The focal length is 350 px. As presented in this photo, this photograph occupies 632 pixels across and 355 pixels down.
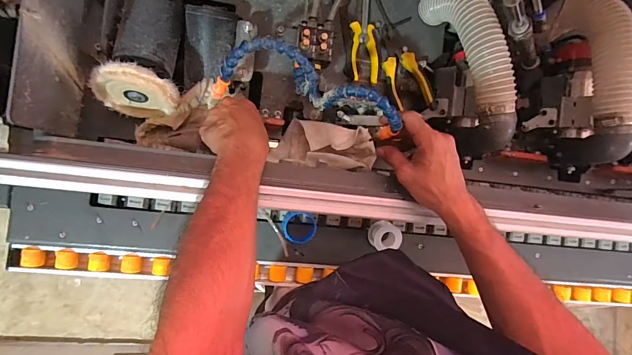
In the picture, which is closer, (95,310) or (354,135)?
(354,135)

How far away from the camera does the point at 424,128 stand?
43.0 cm

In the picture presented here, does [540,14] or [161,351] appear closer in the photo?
[161,351]

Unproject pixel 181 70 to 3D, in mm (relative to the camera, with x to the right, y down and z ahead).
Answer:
(-205, -164, 540)

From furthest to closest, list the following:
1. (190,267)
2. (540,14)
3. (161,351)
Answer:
(540,14) → (190,267) → (161,351)

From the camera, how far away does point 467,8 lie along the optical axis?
518 millimetres

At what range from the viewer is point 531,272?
37.8 centimetres

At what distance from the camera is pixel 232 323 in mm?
280

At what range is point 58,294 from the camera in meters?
1.17

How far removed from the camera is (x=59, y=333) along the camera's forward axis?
3.870ft

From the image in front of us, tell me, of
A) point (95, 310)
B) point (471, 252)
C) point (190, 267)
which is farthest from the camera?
point (95, 310)

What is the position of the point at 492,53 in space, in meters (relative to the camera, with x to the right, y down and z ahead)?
(0.250, -0.176, 0.501)

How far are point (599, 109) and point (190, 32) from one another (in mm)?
601

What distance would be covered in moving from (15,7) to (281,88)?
1.083 feet

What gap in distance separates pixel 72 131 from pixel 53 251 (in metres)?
0.20

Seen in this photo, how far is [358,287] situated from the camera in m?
0.43

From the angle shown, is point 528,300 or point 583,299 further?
point 583,299

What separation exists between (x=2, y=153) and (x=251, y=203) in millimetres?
288

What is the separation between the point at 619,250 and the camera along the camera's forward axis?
26.70 inches

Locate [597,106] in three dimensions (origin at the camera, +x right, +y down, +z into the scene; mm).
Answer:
(410, -104, 514)

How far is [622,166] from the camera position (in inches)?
24.74

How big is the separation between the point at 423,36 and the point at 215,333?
56.9 centimetres

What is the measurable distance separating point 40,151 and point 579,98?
0.76 metres
